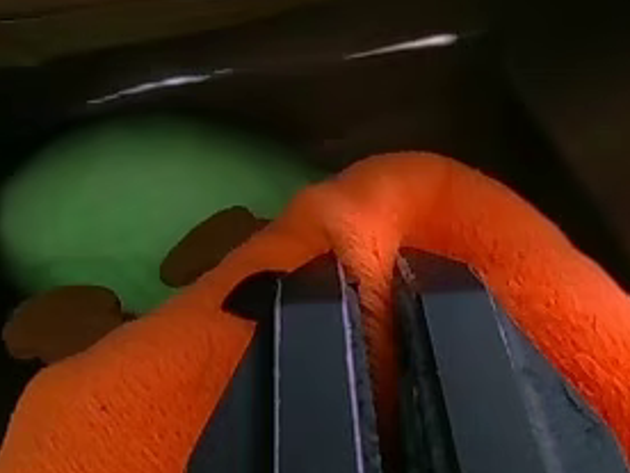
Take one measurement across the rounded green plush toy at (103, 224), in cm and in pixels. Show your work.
True span ~ 5.4 cm
Edges: (21, 287), (230, 128)
Span in pixels = sqrt((230 - 21)**2 + (287 - 128)**2) = 263 px
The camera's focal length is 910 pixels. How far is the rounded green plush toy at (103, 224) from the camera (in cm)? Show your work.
Depth = focal length * true span / span in pixels = 910 * 5.4 / 263 = 18.7 cm
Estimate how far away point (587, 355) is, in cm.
9.9
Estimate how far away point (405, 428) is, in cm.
8.1
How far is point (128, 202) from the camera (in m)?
0.179
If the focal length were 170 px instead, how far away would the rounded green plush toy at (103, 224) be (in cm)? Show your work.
Depth = focal length * true span / span in pixels = 170 * 5.4 / 263 = 3.5 cm
